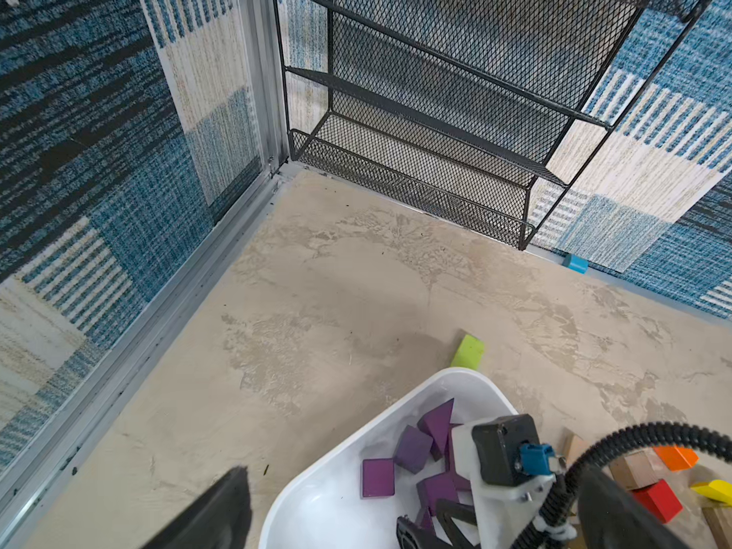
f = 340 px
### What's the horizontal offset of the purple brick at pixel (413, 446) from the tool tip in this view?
left: 0.2 cm

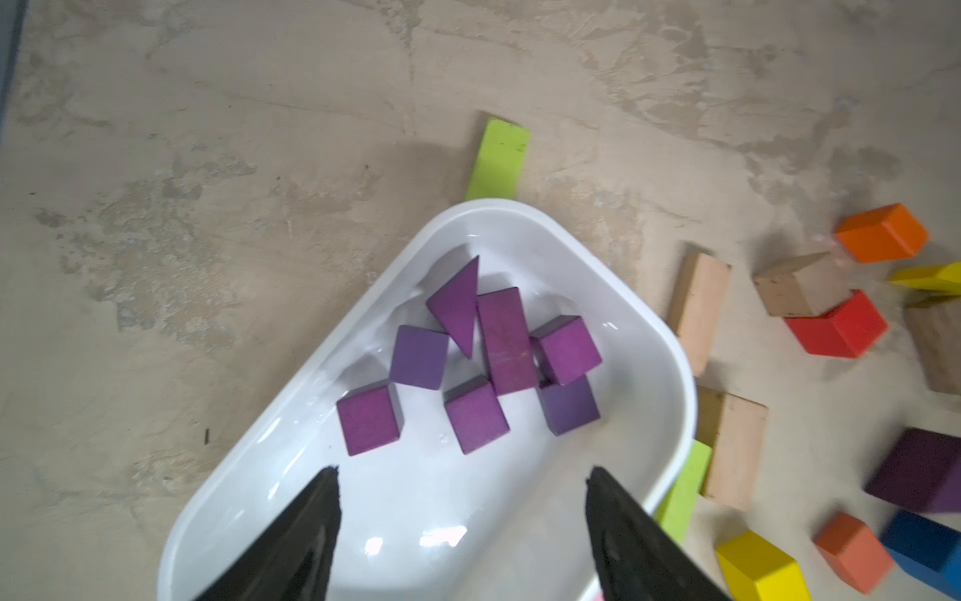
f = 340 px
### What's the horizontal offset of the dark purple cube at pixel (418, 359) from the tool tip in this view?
left: 2.6 cm

